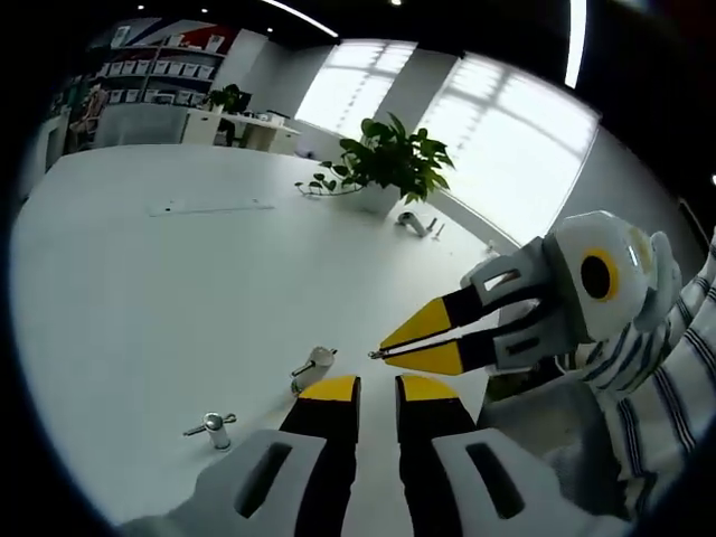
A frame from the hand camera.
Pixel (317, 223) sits 54.1 centimetres from the camera.
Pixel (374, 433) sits 20.2 centimetres from the camera.
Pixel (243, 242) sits 34.8 centimetres from the camera.
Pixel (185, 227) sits 29.5 centimetres from the camera.
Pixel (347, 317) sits 33.2 centimetres from the camera.
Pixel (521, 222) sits 201.8 centimetres from the camera.
